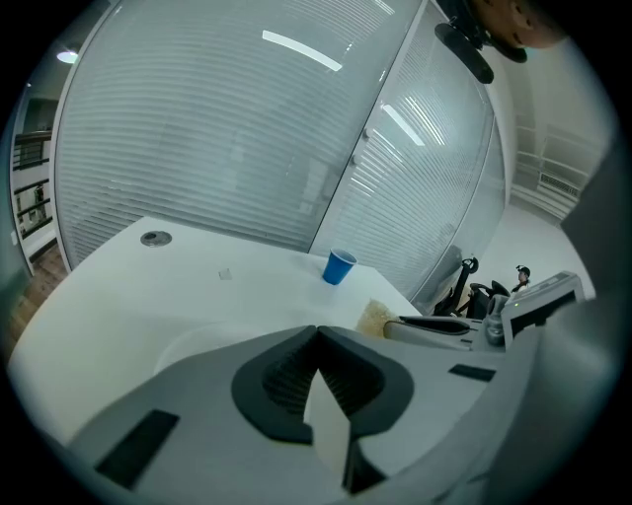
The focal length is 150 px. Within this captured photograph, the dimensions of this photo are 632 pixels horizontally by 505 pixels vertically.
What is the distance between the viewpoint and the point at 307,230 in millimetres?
487

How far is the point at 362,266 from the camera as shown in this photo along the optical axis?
55.4cm

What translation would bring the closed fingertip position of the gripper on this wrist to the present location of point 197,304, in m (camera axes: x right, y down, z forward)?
(-0.168, 0.020, 0.055)

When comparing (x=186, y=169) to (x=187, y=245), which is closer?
(x=187, y=245)

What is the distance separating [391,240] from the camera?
644 millimetres

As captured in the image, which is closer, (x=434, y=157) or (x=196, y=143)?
(x=196, y=143)

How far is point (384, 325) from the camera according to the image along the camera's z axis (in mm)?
157

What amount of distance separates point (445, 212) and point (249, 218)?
1.026 meters

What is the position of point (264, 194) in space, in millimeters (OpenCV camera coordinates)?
(-144, -156, 390)

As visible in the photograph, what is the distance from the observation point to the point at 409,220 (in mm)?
624

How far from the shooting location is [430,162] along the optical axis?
1.650 ft

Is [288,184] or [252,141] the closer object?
[252,141]

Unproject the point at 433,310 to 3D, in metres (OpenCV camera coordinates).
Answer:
(1.552, 0.795, 1.600)

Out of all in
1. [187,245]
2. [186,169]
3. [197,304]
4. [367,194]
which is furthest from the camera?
[367,194]

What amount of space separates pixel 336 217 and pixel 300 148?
23.7 cm

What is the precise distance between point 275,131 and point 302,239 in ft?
1.080

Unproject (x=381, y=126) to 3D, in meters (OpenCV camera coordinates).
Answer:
(0.213, -0.402, 0.377)

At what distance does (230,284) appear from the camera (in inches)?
8.82

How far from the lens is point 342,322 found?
0.839ft

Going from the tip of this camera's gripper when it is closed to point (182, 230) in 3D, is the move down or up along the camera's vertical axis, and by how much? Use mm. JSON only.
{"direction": "up", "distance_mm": 101}

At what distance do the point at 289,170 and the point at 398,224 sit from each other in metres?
0.509

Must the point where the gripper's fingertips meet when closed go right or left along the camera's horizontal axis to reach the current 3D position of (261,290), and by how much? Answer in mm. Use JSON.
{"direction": "left", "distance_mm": 103}

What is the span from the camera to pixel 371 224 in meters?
0.559

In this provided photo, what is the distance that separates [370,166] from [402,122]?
218 millimetres

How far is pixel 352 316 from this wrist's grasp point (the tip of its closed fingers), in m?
0.199

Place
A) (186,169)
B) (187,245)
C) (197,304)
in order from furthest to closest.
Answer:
(186,169) → (187,245) → (197,304)

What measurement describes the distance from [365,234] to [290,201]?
32.0 centimetres
